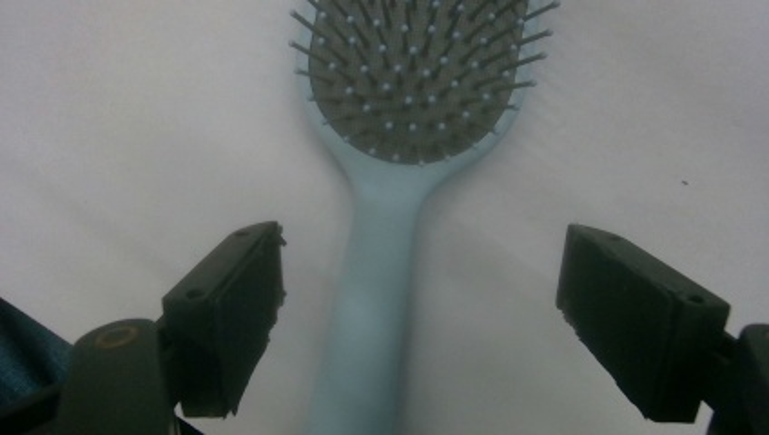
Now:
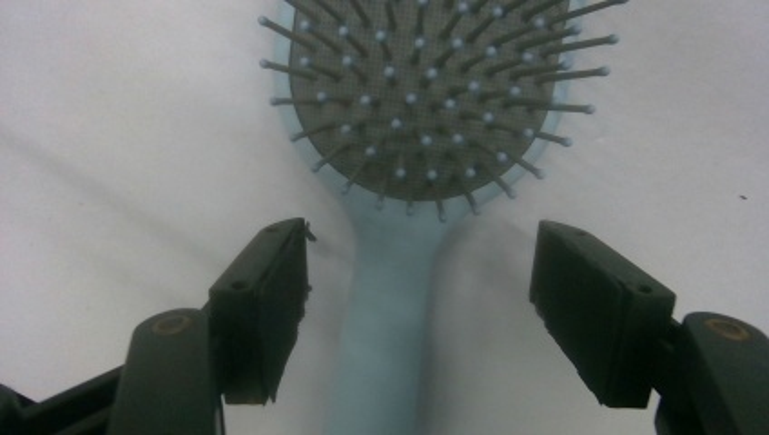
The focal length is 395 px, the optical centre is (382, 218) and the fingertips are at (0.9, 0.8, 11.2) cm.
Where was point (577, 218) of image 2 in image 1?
[547, 195]
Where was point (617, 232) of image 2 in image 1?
[580, 210]
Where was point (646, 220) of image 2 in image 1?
[604, 199]
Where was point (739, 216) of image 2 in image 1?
[682, 199]
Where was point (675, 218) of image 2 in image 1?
[628, 198]
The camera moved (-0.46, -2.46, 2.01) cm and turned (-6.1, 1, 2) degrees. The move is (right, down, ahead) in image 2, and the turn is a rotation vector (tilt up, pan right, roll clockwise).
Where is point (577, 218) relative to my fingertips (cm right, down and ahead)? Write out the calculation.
Same point in image 1: (547, 195)
Lens distortion: small
Without the rotation = (547, 195) rotated by (6.1, -1, -2) degrees = (539, 147)
Disparity in y = 147 − 218 = -71 px
Pixels from centre = 147 − 218 = -71 px
Depth = (focal length × move down − pixels from centre × move ahead) ÷ disparity = (395 × (-2.46) − (-71) × 2.01) ÷ (-71) = (-971.7 − (-142.71)) ÷ (-71) = -828.99 ÷ (-71) = 11.7 cm
Right of the camera = (x − centre x) × depth ÷ focal length = (577 − 382) × 11.7 ÷ 395 = 5.8 cm
Down from the camera = (y − centre y) × depth ÷ focal length = (218 − 218) × 11.7 ÷ 395 = 0.0 cm
Offset = (right, down, depth) − fingertips = (5.8, 0.0, 11.7) − (0.9, 0.8, 11.2) = (4.9, -0.8, 0.5) cm
Is that point where the fingertips would close? maybe
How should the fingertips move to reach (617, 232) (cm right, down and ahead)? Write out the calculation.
Same point in image 1: (580, 210)
Lens distortion: small
Without the rotation = (580, 210) rotated by (6.1, -1, -2) degrees = (572, 161)
Disparity in y = 161 − 232 = -71 px
Pixels from centre = 161 − 218 = -57 px
Depth = (focal length × move down − pixels from centre × move ahead) ÷ disparity = (395 × (-2.46) − (-57) × 2.01) ÷ (-71) = (-971.7 − (-114.57)) ÷ (-71) = -857.13 ÷ (-71) = 12.1 cm
Right of the camera = (x − centre x) × depth ÷ focal length = (617 − 382) × 12.1 ÷ 395 = 7.2 cm
Down from the camera = (y − centre y) × depth ÷ focal length = (232 − 218) × 12.1 ÷ 395 = 0.4 cm
Offset = (right, down, depth) − fingertips = (7.2, 0.4, 12.1) − (0.9, 0.8, 11.2) = (6.3, -0.4, 0.9) cm
Is that point where the fingertips would close? no
